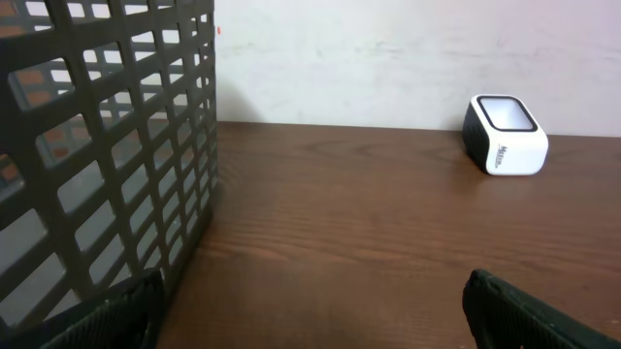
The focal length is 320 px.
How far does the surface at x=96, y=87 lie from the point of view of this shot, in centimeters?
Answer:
14.1 centimeters
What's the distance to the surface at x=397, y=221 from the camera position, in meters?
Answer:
0.377 meters
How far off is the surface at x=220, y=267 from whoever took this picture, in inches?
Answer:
12.4 inches
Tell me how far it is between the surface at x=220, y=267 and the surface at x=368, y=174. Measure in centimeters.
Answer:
24.9 centimeters
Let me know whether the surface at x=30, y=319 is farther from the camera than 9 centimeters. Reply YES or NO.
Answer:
YES
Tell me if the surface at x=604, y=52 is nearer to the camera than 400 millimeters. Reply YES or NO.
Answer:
NO
